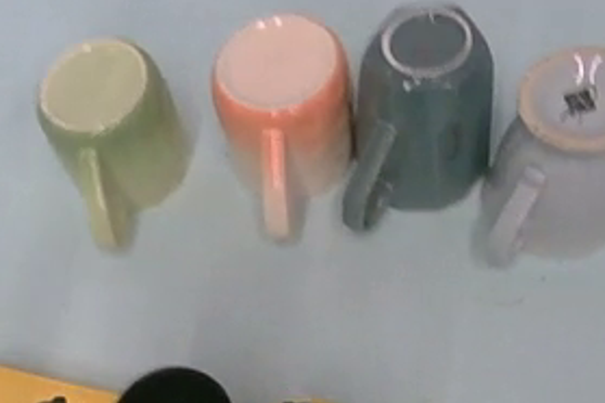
Is a finger opening of 0.1 m too small for the dark grey mug? Answer yes or no. No
For horizontal centring in the photo, must the dark grey mug travel left or right? Left
